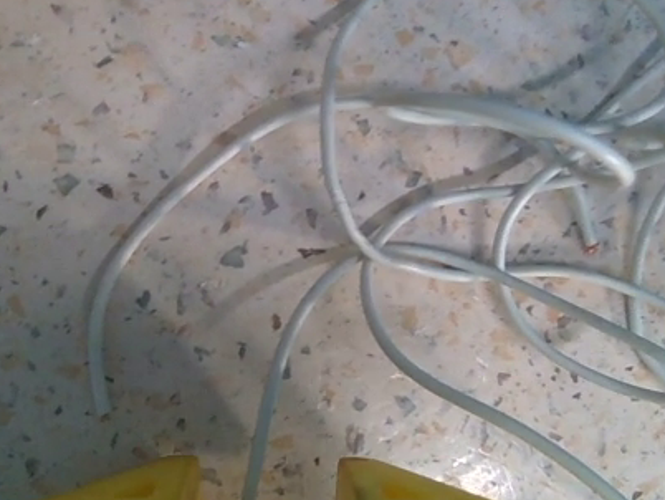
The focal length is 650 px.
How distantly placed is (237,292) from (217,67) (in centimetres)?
3.4

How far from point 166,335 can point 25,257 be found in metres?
0.02

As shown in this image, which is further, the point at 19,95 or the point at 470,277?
the point at 470,277

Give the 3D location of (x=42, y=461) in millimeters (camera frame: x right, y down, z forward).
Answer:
(-41, 30, 86)

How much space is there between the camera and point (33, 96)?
8.7 centimetres

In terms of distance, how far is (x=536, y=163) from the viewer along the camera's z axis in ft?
0.37

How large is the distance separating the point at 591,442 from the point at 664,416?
16 millimetres

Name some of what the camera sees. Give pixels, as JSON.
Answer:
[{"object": "whitish cable", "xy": [508, 191]}]

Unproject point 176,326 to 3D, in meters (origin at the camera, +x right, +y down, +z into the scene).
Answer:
(-0.023, 0.011, 0.093)

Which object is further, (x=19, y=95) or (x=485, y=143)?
(x=485, y=143)

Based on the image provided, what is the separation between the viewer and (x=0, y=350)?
85mm

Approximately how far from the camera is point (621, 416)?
0.383ft

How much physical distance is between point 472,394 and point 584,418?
22mm

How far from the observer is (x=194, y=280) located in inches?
3.70

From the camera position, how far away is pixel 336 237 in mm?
101

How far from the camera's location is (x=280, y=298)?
98 millimetres

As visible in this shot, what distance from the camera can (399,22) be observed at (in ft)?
0.35
